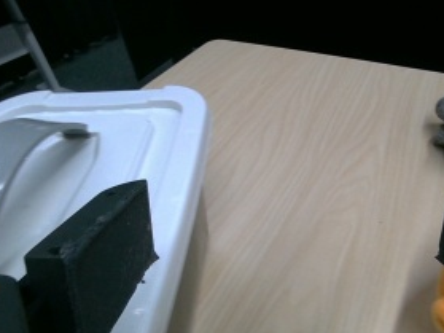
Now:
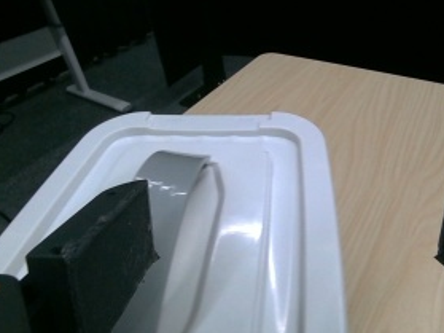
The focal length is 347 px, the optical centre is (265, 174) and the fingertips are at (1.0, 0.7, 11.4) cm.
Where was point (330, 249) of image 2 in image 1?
[178, 201]
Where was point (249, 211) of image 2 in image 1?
[115, 173]
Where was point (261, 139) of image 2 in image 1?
[150, 111]
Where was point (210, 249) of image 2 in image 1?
[70, 207]
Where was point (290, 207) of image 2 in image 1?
[158, 169]
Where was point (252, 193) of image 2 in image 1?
[123, 158]
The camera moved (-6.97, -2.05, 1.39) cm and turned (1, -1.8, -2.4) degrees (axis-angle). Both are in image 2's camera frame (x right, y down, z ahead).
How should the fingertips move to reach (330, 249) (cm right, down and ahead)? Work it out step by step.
Match in image 1: (178, 201)
Lens distortion: small
With the camera's turn undone = (178, 201) rotated by (-1, 1.8, 2.4) degrees = (188, 203)
Parallax in x = 188 - 330 = -142 px
Pixels from centre = 188 - 265 = -77 px
Depth = (focal length * move right - pixels from centre * move ahead) / parallax = (347 * (-6.97) - (-77) * 1.39) / (-142) = (-2418.59 - (-107.03)) / (-142) = -2311.56 / (-142) = 16.3 cm
Right of the camera = (x - centre x) * depth / focal length = (330 - 265) * 16.3 / 347 = 3.1 cm
Down from the camera = (y - centre y) * depth / focal length = (249 - 174) * 16.3 / 347 = 3.5 cm
Offset = (right, down, depth) - fingertips = (3.1, 3.5, 16.3) - (1.0, 0.7, 11.4) = (2.1, 2.8, 4.9) cm
Between the fingers? no
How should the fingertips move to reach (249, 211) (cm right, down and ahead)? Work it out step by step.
Match in image 1: (115, 173)
Lens distortion: small
With the camera's turn undone = (115, 173) rotated by (-1, 1.8, 2.4) degrees = (128, 173)
Parallax in x = 128 - 249 = -121 px
Pixels from centre = 128 - 265 = -137 px
Depth = (focal length * move right - pixels from centre * move ahead) / parallax = (347 * (-6.97) - (-137) * 1.39) / (-121) = (-2418.59 - (-190.43)) / (-121) = -2228.16 / (-121) = 18.4 cm
Right of the camera = (x - centre x) * depth / focal length = (249 - 265) * 18.4 / 347 = -0.8 cm
Down from the camera = (y - centre y) * depth / focal length = (211 - 174) * 18.4 / 347 = 2.0 cm
Offset = (right, down, depth) - fingertips = (-0.8, 2.0, 18.4) - (1.0, 0.7, 11.4) = (-1.8, 1.3, 7.0) cm
Between the fingers? no
